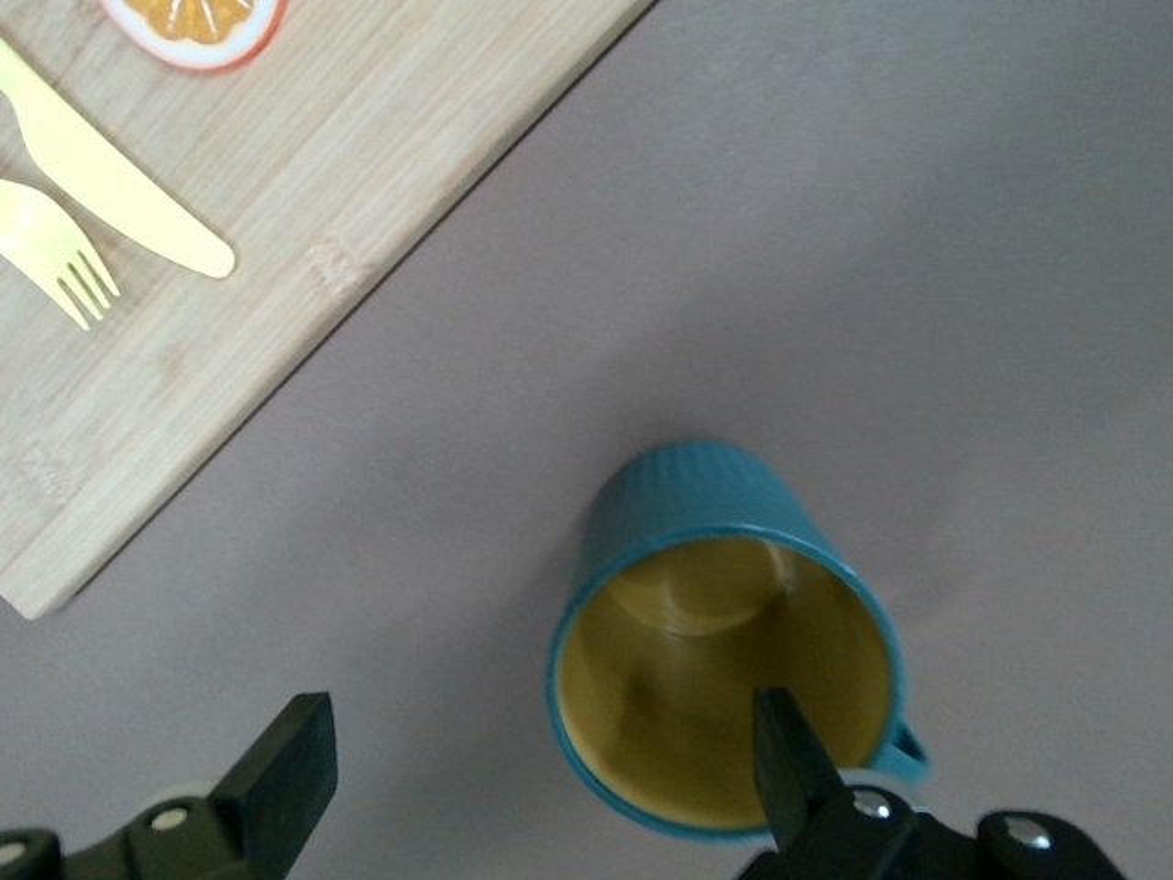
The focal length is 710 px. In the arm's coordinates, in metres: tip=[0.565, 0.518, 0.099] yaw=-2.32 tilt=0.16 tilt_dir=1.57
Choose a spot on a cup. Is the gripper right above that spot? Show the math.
Cup: pixel (723, 631)
Spot straight below the gripper: (549, 683)
Error right in the image: about 0.047 m
Error up in the image: about -0.023 m, after correcting for the viewing angle (in raw pixels, the point is above the landing spot)
Image right, in the arm's axes = (cos(yaw), sin(yaw)) = (cos(-2.32), sin(-2.32)) = (-0.681, -0.732)
Image up, in the arm's axes = (-sin(yaw), cos(yaw)) = (0.732, -0.681)
Move = error right * image right + error up * image up = 0.047 * (-0.681, -0.732) + (-0.023) * (0.732, -0.681) = (-0.049, -0.019) m
Goal = tip + move = (0.565, 0.518) + (-0.049, -0.019) = (0.516, 0.499) m
Distance to move = sqrt((-0.049)^2 + (-0.019)^2) = 0.053 m
Lined up (within 0.02 m)? 0.053 >= 0.02, so no
